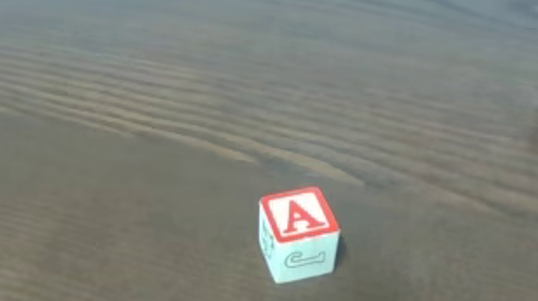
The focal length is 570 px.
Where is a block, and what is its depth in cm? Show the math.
Pixel: (300, 237)
Edge pixels: (291, 190), (307, 277)
Size in pixels = sqrt((307 - 291)^2 + (277 - 190)^2) = 88 px
True size ≈ 4.2 cm
Distance = focal length * true size / size in pixels = 570 * 4.2 / 88 = 27.2 cm
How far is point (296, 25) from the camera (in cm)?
42.9
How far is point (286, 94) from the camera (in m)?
0.368
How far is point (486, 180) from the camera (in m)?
0.319
